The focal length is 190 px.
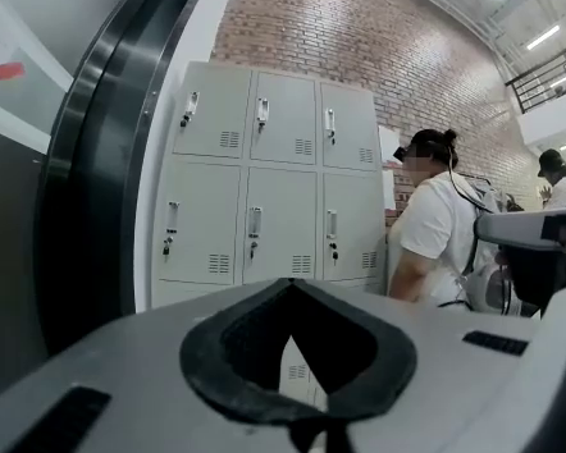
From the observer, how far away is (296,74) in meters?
0.694

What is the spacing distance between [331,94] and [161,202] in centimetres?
83.5

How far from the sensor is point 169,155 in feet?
1.968

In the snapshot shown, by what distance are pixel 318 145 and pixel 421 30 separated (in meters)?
3.234

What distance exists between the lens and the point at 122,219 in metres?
0.427

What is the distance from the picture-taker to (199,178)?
62.6 cm

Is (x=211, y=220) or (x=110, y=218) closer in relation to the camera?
(x=110, y=218)

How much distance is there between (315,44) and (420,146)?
1310 millimetres

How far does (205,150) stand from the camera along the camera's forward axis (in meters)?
0.628

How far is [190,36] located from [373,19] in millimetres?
2229

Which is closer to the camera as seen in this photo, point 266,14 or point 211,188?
point 211,188

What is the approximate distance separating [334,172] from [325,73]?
1.056 meters

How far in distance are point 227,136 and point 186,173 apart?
20.1 centimetres

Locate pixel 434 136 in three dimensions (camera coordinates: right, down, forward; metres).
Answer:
(0.662, -0.365, 0.639)

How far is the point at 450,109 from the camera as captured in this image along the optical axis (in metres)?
1.526

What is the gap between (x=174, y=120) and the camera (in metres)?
0.598

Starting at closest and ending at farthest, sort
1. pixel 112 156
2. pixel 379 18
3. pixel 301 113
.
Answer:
pixel 112 156
pixel 301 113
pixel 379 18

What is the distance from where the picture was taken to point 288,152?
0.691 metres

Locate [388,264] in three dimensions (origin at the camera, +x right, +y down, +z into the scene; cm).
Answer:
(43.8, 17.0, 75.7)

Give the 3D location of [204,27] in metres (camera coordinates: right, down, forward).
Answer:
(-0.483, -1.133, 0.715)

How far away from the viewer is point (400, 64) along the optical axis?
136.0 centimetres

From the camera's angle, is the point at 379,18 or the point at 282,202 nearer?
the point at 282,202

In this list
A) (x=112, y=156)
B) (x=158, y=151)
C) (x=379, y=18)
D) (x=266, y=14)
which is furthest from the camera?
(x=379, y=18)
